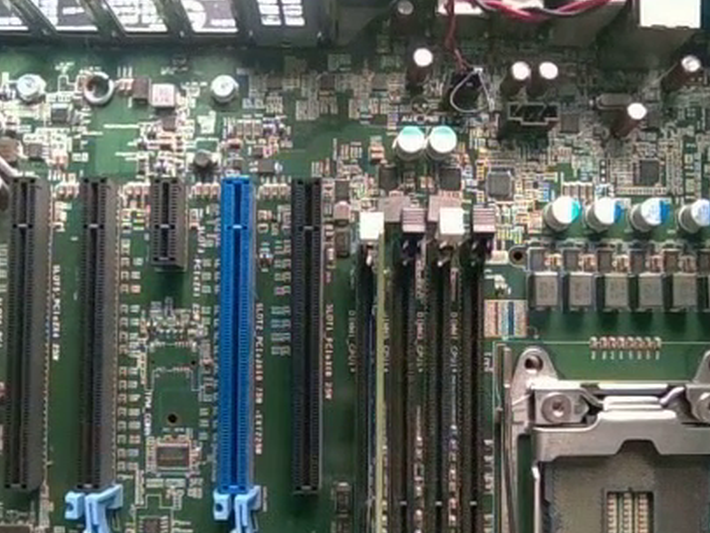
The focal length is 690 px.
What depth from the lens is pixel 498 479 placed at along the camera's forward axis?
202mm

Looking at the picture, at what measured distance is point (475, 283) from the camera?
208 millimetres

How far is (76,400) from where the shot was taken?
7.97 inches

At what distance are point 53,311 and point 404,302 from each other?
105mm

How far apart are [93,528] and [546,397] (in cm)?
13.5

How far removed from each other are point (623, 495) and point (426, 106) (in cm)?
13.2

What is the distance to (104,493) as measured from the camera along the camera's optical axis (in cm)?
19.1

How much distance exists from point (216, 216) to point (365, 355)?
0.06 meters

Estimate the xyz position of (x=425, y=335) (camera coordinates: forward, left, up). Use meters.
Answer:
(0.207, -0.021, -0.021)

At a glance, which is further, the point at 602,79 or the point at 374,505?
the point at 602,79

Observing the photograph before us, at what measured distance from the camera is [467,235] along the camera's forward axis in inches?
8.19

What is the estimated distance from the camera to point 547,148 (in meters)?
0.22

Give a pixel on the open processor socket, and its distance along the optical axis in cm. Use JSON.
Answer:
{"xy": [630, 509], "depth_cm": 20.1}

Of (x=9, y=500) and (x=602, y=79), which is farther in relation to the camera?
(x=602, y=79)

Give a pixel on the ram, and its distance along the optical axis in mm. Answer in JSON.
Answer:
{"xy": [370, 418], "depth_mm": 201}

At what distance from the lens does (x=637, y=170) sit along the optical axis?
0.22 m

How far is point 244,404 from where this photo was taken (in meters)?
0.20

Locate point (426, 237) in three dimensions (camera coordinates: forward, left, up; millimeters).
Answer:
(205, -21, 8)
